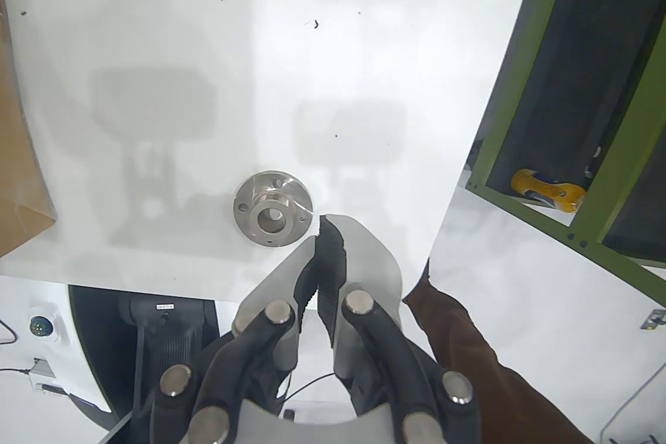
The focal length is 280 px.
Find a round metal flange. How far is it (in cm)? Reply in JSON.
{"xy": [271, 204], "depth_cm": 18.7}
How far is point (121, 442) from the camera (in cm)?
62.5
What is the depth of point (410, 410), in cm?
6.1
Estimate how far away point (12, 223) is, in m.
0.17
